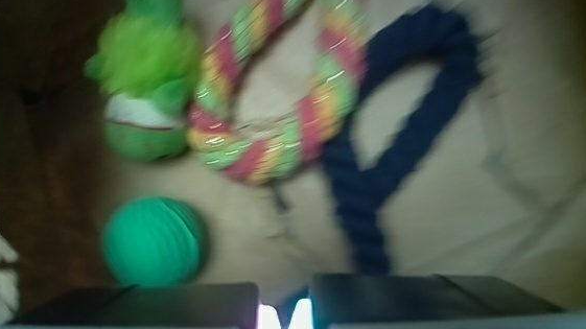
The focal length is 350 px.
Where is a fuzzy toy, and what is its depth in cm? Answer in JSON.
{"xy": [144, 64], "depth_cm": 12.6}
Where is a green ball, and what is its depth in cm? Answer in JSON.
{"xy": [154, 241], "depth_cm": 13.9}
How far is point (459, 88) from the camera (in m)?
0.14
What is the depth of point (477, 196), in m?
0.14
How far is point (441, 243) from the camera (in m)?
0.15
